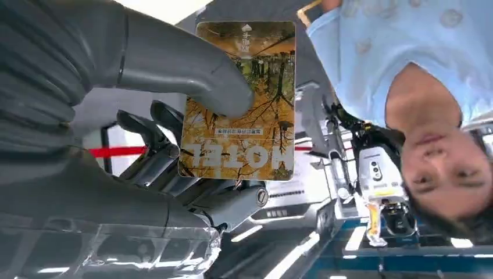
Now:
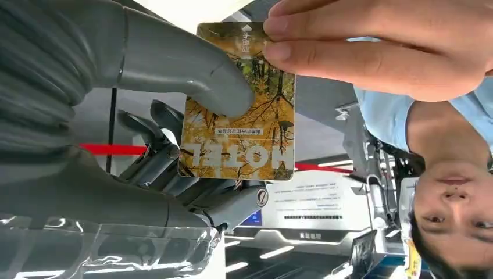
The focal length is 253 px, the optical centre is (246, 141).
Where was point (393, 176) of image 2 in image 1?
[351, 149]
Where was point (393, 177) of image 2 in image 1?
[349, 150]
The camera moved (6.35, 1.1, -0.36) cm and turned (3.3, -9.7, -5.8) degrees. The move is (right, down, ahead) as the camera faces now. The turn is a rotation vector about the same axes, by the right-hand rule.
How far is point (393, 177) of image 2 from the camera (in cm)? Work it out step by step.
Same point in image 1: (349, 150)
Lens distortion: small
Corrected for the turn = (349, 150) rotated by (-3.3, 9.7, 5.8) degrees = (401, 180)
Parallax in x = 401 - 393 = 8 px, too small to triangulate
Depth ~ 172.4 cm
